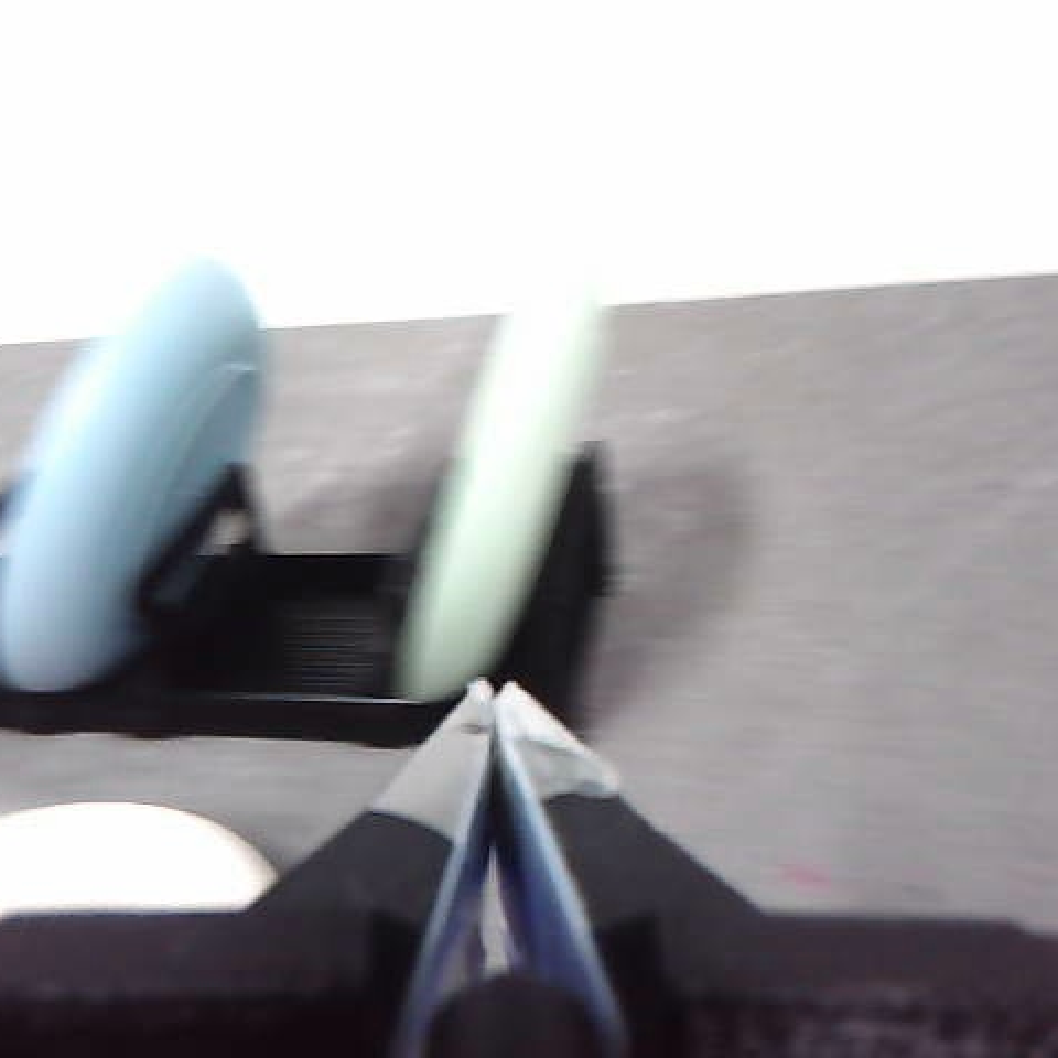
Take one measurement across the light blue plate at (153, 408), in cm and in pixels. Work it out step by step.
Physical size ≈ 17.5 cm
Edges: (2, 679), (234, 281)
Size in pixels = √((234 - 2)² + (679 - 281)²) = 461 px
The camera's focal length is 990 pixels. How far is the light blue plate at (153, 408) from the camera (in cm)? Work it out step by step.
Distance from the camera = focal length × physical size / size in pixels = 990 × 17.5 / 461 = 37.6 cm
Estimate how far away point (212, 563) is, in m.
0.50
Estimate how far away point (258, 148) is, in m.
0.78
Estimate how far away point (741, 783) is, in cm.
36.3
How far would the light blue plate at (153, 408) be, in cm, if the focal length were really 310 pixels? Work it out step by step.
Distance from the camera = focal length × physical size / size in pixels = 310 × 17.5 / 461 = 11.8 cm
